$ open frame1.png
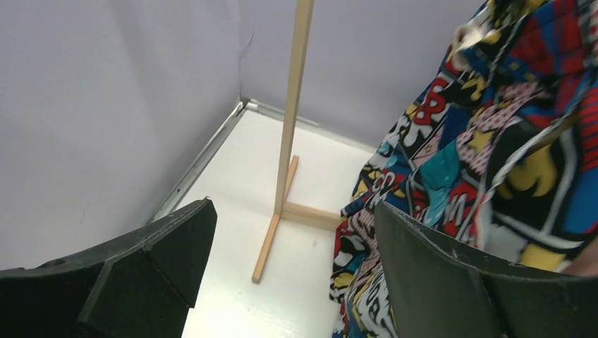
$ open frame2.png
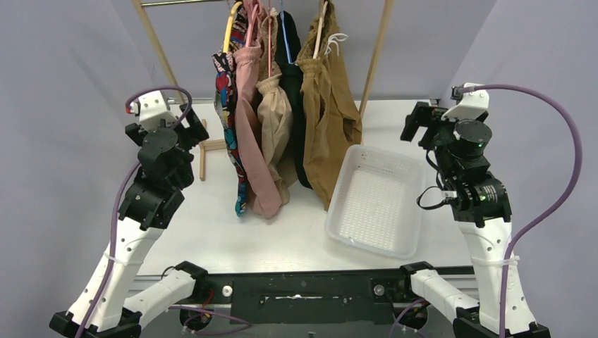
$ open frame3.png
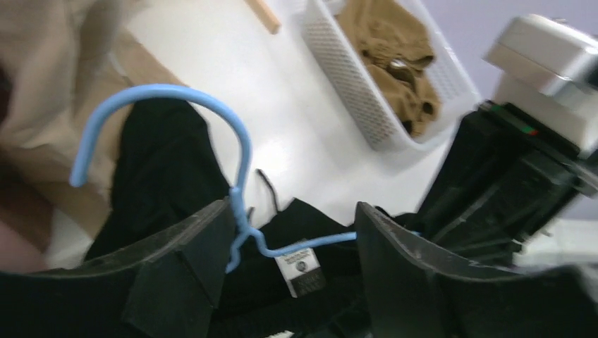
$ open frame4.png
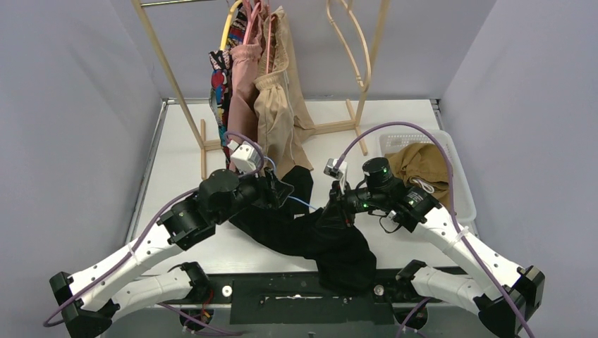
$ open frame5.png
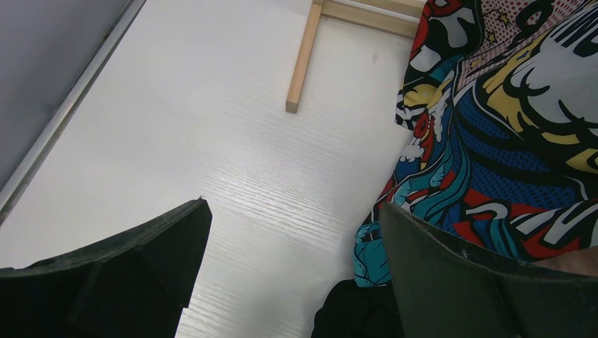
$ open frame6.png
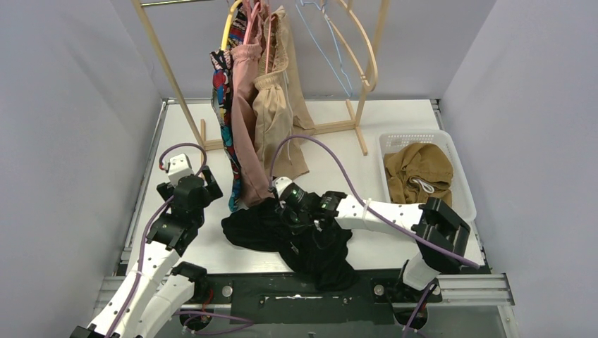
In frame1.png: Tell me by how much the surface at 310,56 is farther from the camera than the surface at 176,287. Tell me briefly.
Around 51.2 cm deeper.
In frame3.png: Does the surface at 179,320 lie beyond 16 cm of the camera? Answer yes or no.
no
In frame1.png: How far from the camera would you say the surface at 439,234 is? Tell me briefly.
The surface at 439,234 sits about 9.8 cm away.
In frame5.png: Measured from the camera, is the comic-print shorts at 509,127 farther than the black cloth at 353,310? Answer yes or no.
no
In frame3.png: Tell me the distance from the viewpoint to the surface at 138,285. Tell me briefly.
Roughly 6.4 cm from the viewpoint.
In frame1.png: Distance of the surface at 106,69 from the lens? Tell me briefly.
The depth is 37.1 cm.
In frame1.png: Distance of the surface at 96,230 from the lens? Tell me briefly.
It's roughly 45.7 cm from the lens.
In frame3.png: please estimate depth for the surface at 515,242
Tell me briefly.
Looks like 21.0 cm.
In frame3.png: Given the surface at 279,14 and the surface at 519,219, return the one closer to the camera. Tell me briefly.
The surface at 519,219 is nearer the lens.
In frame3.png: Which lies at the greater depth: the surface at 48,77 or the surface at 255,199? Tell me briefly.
The surface at 255,199, I'd say.
